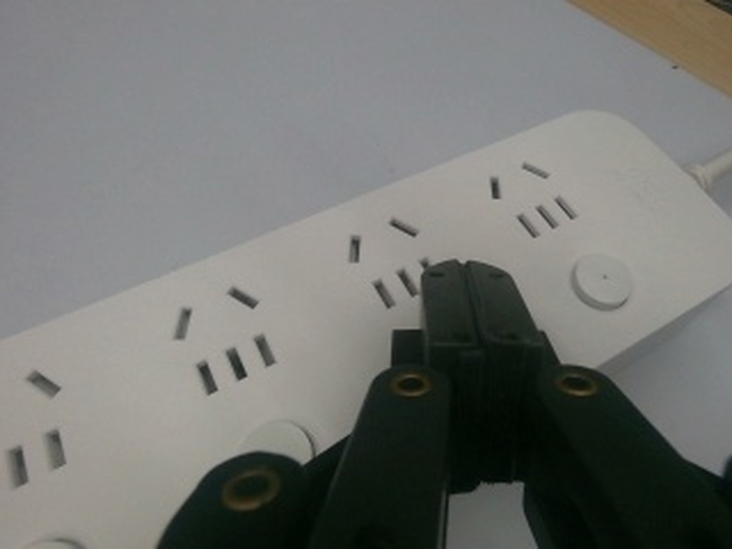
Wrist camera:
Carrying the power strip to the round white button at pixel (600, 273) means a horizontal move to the right in the frame.
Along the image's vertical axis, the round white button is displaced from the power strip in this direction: up.
